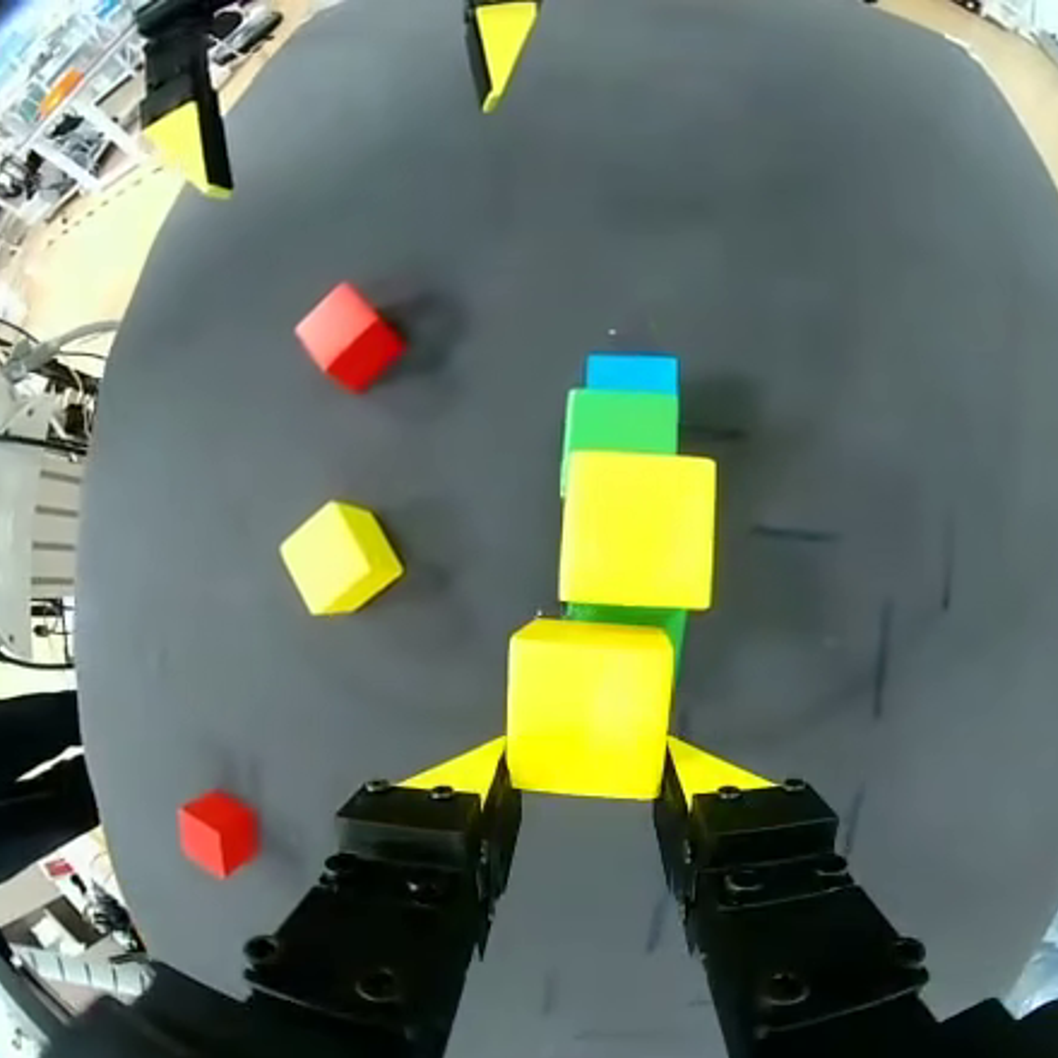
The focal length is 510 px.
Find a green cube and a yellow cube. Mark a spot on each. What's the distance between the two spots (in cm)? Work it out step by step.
Green cube: at (619, 421), depth ~ 13.1 cm
Yellow cube: at (640, 510), depth ~ 9.9 cm
Difference across the image ~ 2.7 cm
Depth difference = 13.1 - 9.9 = 3.2 cm
Straight-line distance = sqrt(difference across the image**2 + depth difference**2) = sqrt(2.7**2 + 3.2**2) = 4.2 cm
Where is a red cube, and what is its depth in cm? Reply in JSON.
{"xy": [352, 342], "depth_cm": 16.5}
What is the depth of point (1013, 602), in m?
0.18
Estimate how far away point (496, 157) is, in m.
0.20
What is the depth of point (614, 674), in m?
0.09
